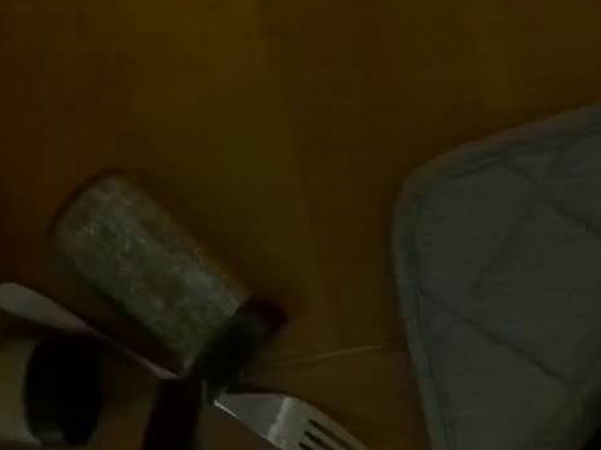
(1) Less than 20 cm between the lens and the point at [338, 377]? Answer yes or no.
Solution: No.
(2) Estimate how far from the lens the point at [264, 434] is. A rough figure will do.
Solution: 37 cm.
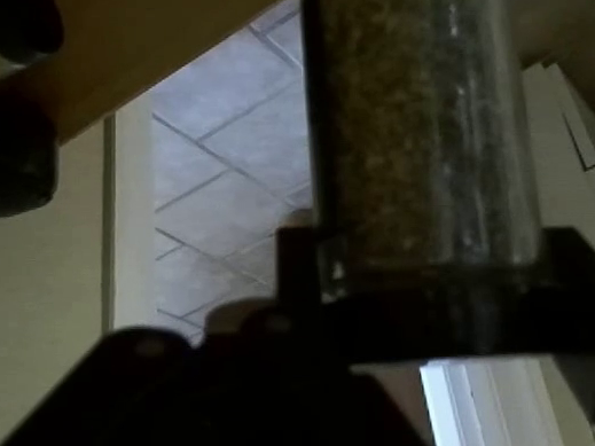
(3) Less than 9 cm between the lens and the spice bottle at pixel [419, 84]? Answer yes or no.
Solution: No.
(4) Estimate how far from the lens the point at [408, 173] is. A rough figure will do.
Solution: 15 cm.
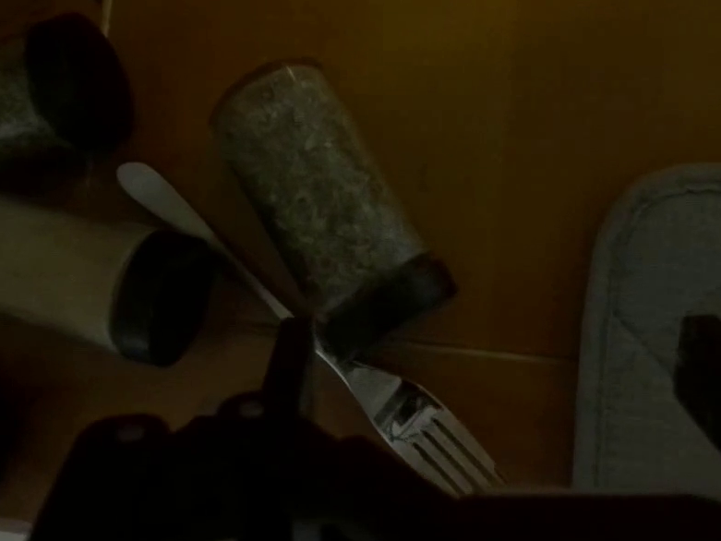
(5) Less than 40 cm between the lens and the black lid at pixel [164, 297]? Answer yes or no.
Solution: Yes.
(6) Estimate how far from the lens the herb-filled spice bottle at pixel [322, 186] is. A rough figure will do.
Solution: 20 cm.
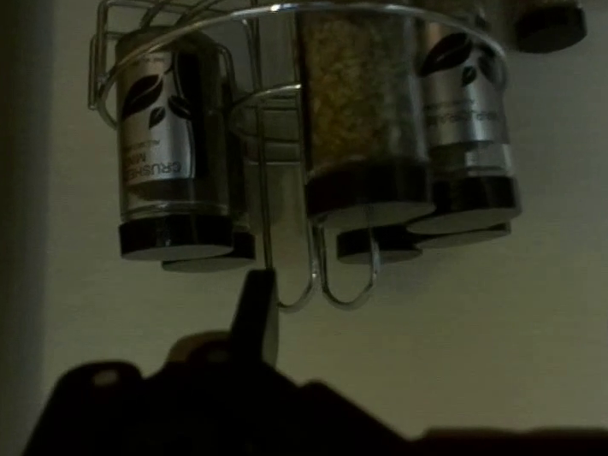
(7) Less than 10 cm between the lens and the spice bottle at pixel [362, 91]? Answer yes or no.
Solution: No.
(8) Estimate how far from the lens the point at [56, 6] is. A rough figure will do.
Solution: 36 cm.
